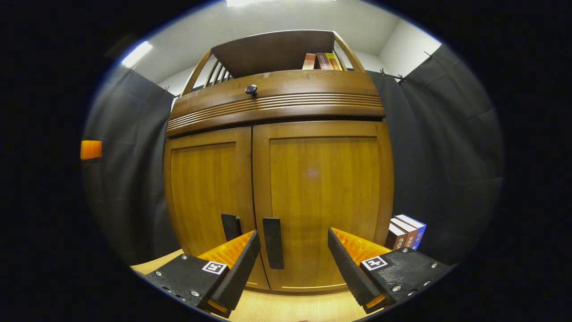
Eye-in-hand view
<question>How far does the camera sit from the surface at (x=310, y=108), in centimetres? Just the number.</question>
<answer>25.8</answer>
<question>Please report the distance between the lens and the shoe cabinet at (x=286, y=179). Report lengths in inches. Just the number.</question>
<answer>10.4</answer>
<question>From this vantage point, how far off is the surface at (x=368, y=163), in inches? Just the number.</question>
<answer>9.7</answer>
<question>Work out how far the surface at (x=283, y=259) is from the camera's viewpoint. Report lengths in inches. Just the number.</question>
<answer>9.9</answer>
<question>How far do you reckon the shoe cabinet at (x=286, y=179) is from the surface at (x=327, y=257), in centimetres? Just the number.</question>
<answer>21.9</answer>
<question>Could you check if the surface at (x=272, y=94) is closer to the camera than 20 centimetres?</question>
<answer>No.</answer>
